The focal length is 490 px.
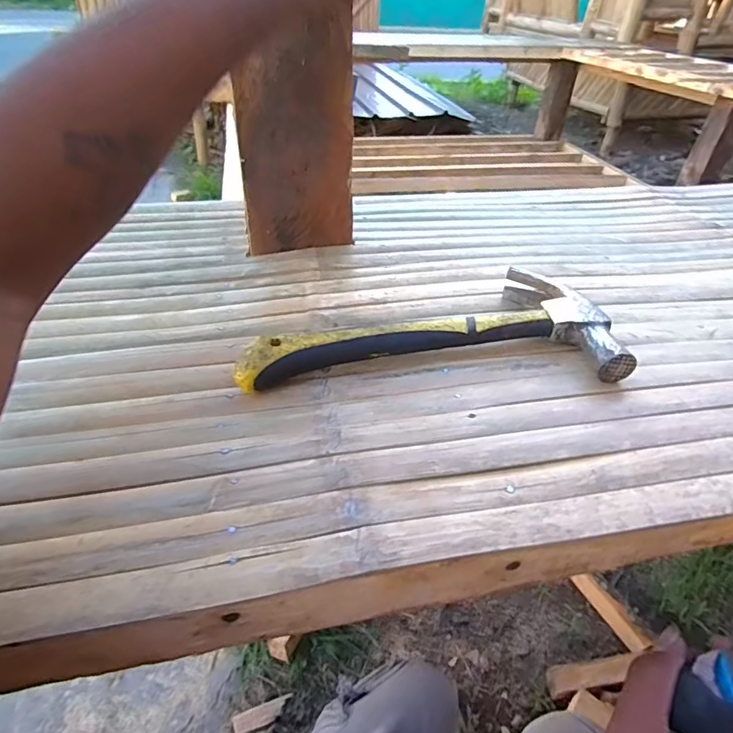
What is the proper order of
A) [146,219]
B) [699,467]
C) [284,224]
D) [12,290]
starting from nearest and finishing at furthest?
1. [12,290]
2. [699,467]
3. [284,224]
4. [146,219]

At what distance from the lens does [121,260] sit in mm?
445

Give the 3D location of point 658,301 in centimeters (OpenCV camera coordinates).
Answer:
(24.7, -5.5, 41.0)

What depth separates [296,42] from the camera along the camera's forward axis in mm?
364

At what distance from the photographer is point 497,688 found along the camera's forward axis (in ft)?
3.081

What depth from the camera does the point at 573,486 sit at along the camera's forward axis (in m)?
0.253

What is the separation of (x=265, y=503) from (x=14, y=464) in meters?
0.139

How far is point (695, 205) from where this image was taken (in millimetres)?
618

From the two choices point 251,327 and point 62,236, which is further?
point 251,327

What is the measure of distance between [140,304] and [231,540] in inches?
9.49

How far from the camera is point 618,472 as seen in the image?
0.260 meters

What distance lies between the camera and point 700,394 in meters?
0.313

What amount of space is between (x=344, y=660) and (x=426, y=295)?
0.847 metres

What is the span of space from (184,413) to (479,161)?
271.4cm

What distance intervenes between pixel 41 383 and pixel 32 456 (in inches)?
2.50

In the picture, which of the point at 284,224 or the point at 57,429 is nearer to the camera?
the point at 57,429

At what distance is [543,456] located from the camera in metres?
0.266

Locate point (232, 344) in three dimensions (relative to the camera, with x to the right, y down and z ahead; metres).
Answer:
(-0.095, -0.015, 0.345)

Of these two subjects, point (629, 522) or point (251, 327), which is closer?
point (629, 522)

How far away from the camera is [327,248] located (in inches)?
18.25

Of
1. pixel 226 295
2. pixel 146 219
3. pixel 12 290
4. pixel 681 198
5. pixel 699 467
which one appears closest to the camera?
pixel 12 290

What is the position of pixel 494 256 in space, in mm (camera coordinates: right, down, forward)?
(124, -106, 468)

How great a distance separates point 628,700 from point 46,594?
11.08 inches
